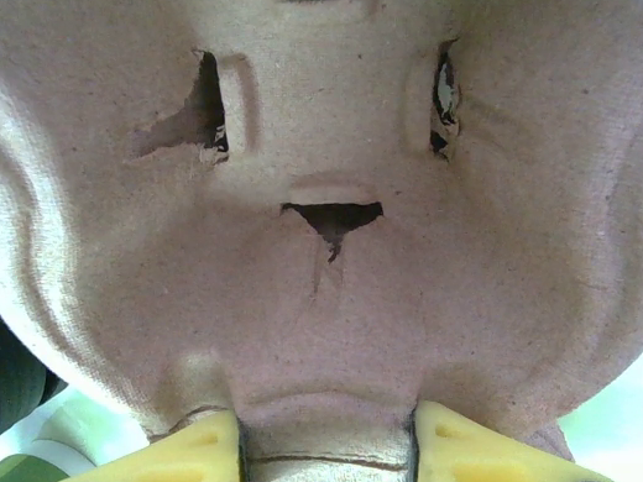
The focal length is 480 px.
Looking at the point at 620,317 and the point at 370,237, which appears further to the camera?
the point at 370,237

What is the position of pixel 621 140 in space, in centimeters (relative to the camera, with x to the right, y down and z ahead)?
(4.1, -1.4, 6.6)

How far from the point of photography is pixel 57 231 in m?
0.070

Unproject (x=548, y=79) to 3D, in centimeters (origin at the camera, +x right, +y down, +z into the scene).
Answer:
(3.5, -2.5, 7.5)

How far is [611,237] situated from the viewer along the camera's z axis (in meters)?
0.072

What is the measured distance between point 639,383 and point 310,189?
12.7 cm

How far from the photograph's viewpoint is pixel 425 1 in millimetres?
92

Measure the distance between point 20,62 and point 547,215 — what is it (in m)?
0.081

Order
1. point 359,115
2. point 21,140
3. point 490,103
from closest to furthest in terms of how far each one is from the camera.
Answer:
1. point 21,140
2. point 490,103
3. point 359,115

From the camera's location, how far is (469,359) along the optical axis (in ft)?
0.284

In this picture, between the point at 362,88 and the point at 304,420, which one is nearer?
the point at 304,420

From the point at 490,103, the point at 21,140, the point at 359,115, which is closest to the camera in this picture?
the point at 21,140

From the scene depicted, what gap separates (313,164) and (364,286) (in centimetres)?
3.2

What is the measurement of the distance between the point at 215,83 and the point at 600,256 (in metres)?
0.078

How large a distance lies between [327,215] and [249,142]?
25 millimetres

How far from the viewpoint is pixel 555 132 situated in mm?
75

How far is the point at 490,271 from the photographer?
94 millimetres

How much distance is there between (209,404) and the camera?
0.292 ft

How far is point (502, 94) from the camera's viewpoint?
84mm

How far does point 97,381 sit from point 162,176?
3.8 centimetres

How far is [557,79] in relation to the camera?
0.074 meters

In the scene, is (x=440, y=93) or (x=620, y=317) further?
(x=440, y=93)

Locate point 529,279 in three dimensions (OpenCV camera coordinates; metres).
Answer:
(0.038, 0.007, 0.087)
